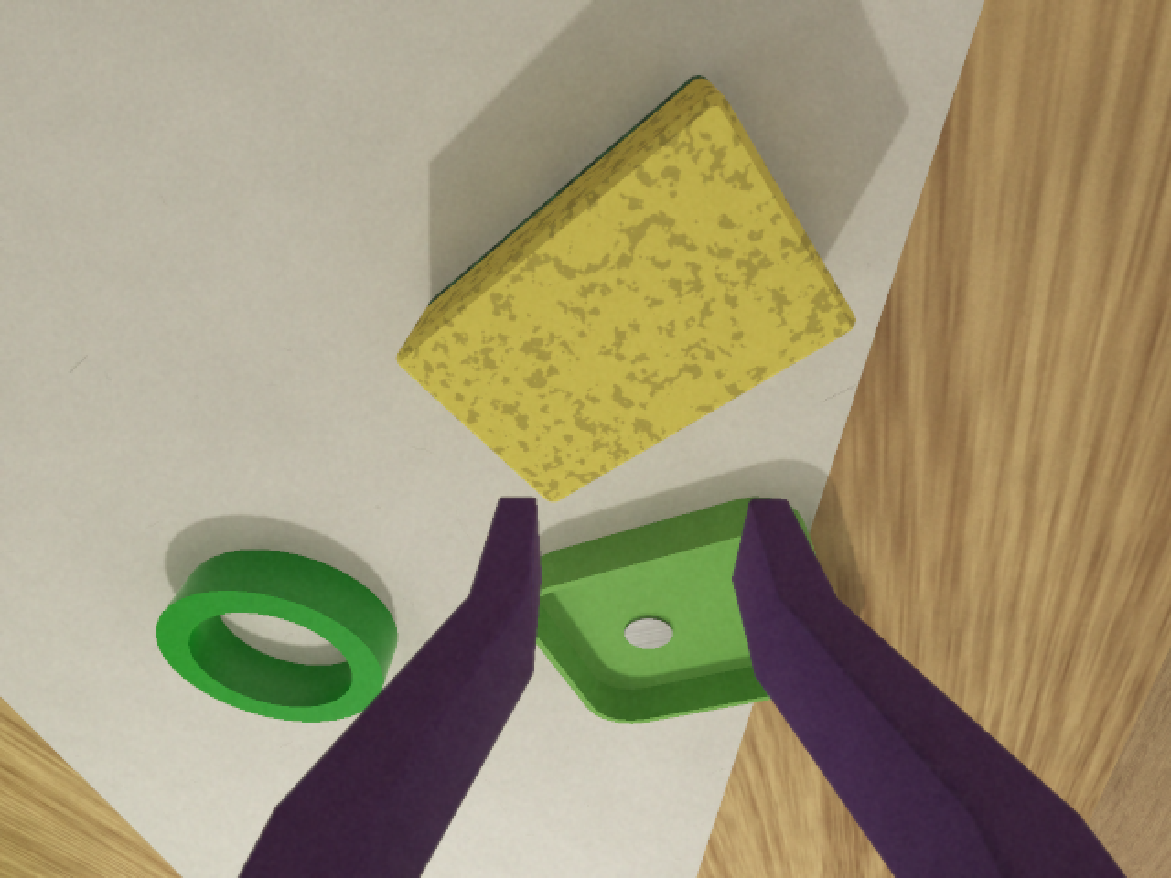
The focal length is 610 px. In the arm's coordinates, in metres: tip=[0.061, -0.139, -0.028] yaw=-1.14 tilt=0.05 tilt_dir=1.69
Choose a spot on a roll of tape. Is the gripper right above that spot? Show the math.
Roll of tape: at (291, 599)
Where the gripper would land: (634, 368)
Offset right in the image ≈ -0.140 m
Offset up in the image ≈ -0.128 m
Image right, in the arm's axes = (cos(yaw), sin(yaw)) = (cos(-1.14), sin(-1.14)) = (0.418, -0.909)
Image up, in the arm's axes = (-sin(yaw), cos(yaw)) = (0.909, 0.418)
Move = offset right × image right + offset up × image up = -0.140 × (0.418, -0.909) + (-0.128) × (0.909, 0.418) = (-0.175, 0.074) m
Goal = tip + move = (0.061, -0.139) + (-0.175, 0.074) = (-0.114, -0.065) m
Distance to move = √((-0.175)² + 0.074²) = 0.190 m
Lined up (within 0.02 m)? 0.190 ≥ 0.02, so no
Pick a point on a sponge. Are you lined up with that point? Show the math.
Sponge: at (630, 300)
Where the gripper would land: (634, 368)
Offset right in the image ≈ -0.002 m
Offset up in the image ≈ 0.020 m
Image right, in the arm's axes = (cos(yaw), sin(yaw)) = (cos(-1.14), sin(-1.14)) = (0.418, -0.909)
Image up, in the arm's axes = (-sin(yaw), cos(yaw)) = (0.909, 0.418)
Move = offset right × image right + offset up × image up = -0.002 × (0.418, -0.909) + 0.020 × (0.909, 0.418) = (0.017, 0.010) m
Goal = tip + move = (0.061, -0.139) + (0.017, 0.010) = (0.078, -0.129) m
Distance to move = √(0.017² + 0.010²) = 0.01972 m
Lined up (within 0.02 m)? 0.01972 < 0.02, so yes
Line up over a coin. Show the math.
Coin: at (648, 631)
Where the gripper would land: (634, 368)
Offset right in the image ≈ 0.016 m
Offset up in the image ≈ -0.164 m
Image right, in the arm's axes = (cos(yaw), sin(yaw)) = (cos(-1.14), sin(-1.14)) = (0.418, -0.909)
Image up, in the arm's axes = (-sin(yaw), cos(yaw)) = (0.909, 0.418)
Move = offset right × image right + offset up × image up = 0.016 × (0.418, -0.909) + (-0.164) × (0.909, 0.418) = (-0.142, -0.083) m
Goal = tip + move = (0.061, -0.139) + (-0.142, -0.083) = (-0.081, -0.222) m
Distance to move = √((-0.142)² + (-0.083)²) = 0.164 m
Lined up before the move (within 0.02 m)? 0.164 ≥ 0.02, so no
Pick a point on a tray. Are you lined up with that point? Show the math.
Tray: at (663, 591)
Where the gripper would land: (634, 368)
Offset right in the image ≈ 0.021 m
Offset up in the image ≈ -0.136 m
Image right, in the arm's axes = (cos(yaw), sin(yaw)) = (cos(-1.14), sin(-1.14)) = (0.418, -0.909)
Image up, in the arm's axes = (-sin(yaw), cos(yaw)) = (0.909, 0.418)
Move = offset right × image right + offset up × image up = 0.021 × (0.418, -0.909) + (-0.136) × (0.909, 0.418) = (-0.115, -0.076) m
Goal = tip + move = (0.061, -0.139) + (-0.115, -0.076) = (-0.054, -0.215) m
Distance to move = √((-0.115)² + (-0.076)²) = 0.138 m
Lined up (within 0.02 m)? 0.138 ≥ 0.02, so no
